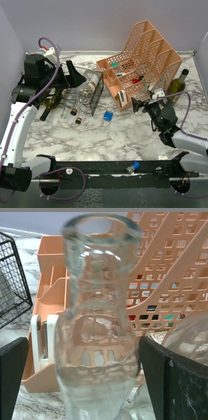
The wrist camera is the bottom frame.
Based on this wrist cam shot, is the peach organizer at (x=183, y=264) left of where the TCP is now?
No.
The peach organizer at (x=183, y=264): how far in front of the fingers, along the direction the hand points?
0.111 m or so.
